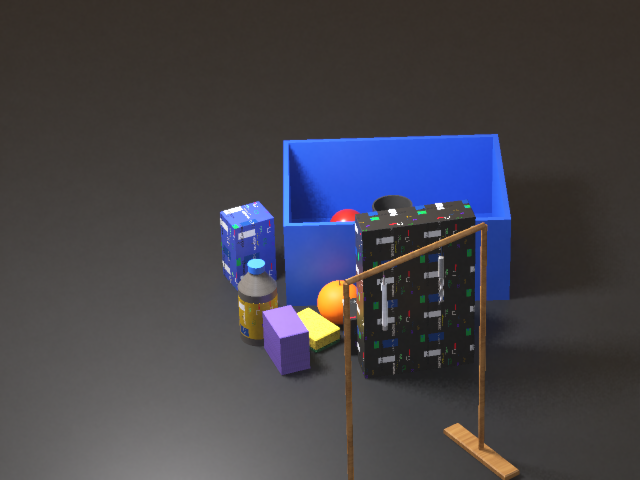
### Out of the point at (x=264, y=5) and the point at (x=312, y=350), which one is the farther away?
The point at (x=264, y=5).

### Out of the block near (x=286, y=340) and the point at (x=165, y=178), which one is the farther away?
The point at (x=165, y=178).

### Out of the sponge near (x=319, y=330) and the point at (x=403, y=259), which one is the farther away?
The sponge near (x=319, y=330).

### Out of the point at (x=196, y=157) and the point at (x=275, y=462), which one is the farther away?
The point at (x=196, y=157).

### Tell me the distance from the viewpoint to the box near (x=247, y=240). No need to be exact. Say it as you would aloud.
Fourteen feet.

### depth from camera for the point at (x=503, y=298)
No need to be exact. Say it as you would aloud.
Fourteen feet.

